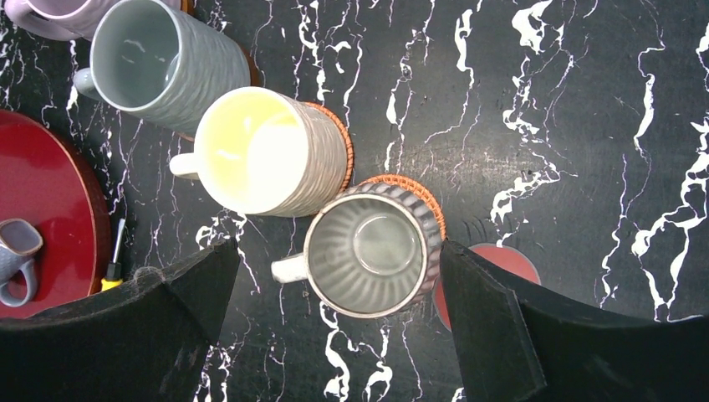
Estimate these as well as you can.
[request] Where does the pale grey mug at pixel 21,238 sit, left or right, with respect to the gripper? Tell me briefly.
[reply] Pretty sure it's left.
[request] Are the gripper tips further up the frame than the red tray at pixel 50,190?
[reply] No.
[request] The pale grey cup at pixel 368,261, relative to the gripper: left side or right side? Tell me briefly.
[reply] Should be right.
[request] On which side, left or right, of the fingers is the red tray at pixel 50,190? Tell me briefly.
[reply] Left!
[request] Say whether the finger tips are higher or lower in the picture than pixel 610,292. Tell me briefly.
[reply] The finger tips are higher in the picture.
